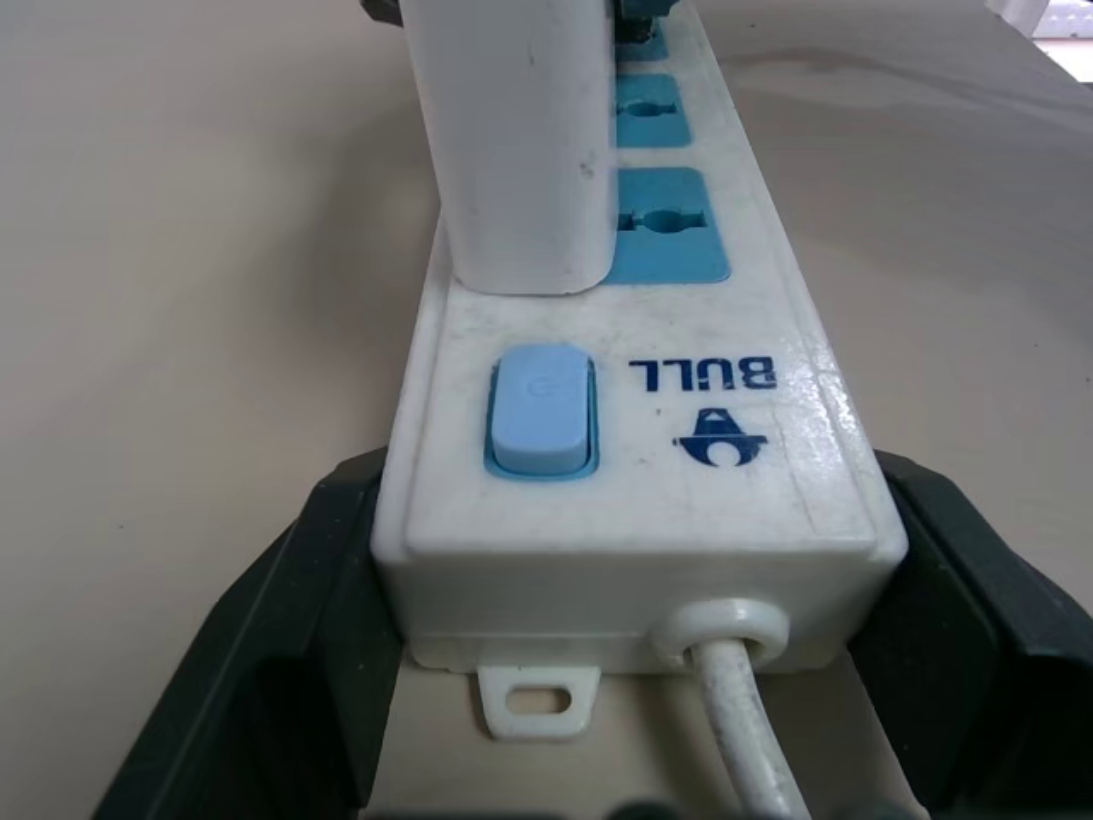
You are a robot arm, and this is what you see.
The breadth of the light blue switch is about 0.4 in.
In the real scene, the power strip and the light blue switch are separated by 0.7 in, point to point.
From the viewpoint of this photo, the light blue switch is 3.0 in away.
